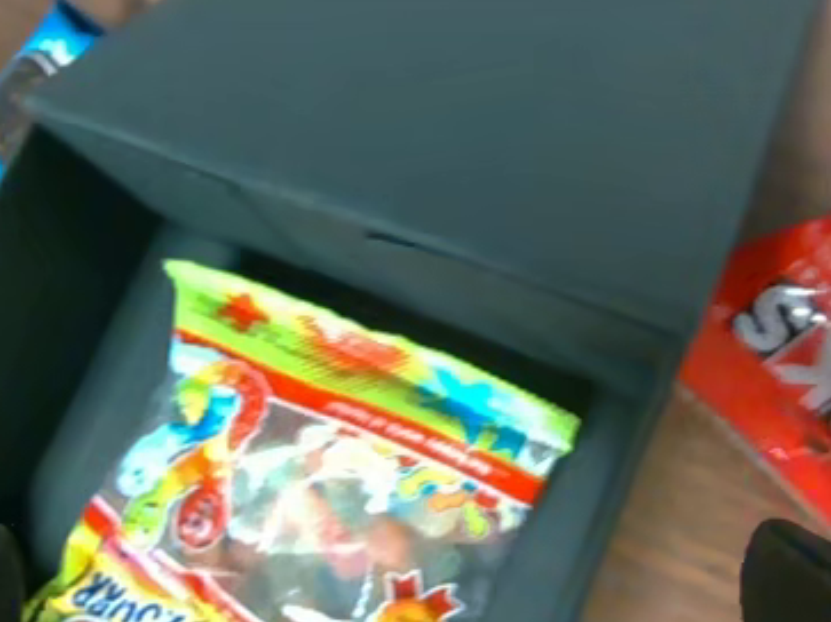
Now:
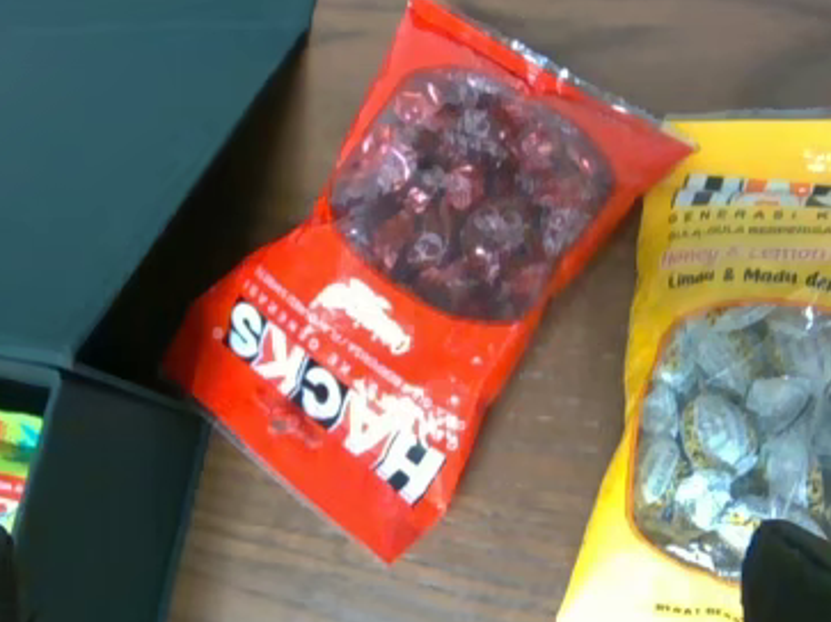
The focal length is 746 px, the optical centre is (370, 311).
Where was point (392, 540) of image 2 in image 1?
out of view
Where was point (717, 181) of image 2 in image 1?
out of view
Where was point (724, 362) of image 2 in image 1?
out of view
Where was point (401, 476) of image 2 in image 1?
out of view
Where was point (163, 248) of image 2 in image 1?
hidden
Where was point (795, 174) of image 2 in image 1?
out of view
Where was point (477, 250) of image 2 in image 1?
out of view
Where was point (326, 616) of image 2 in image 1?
out of view
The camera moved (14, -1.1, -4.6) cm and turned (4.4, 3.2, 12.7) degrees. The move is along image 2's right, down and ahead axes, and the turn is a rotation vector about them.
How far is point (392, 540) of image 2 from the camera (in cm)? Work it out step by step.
Match in image 1: out of view, so can't triangulate
Depth by eye ~ 22.3 cm
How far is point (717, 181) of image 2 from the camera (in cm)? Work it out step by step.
Match in image 1: out of view, so can't triangulate
Depth by eye ~ 22.8 cm
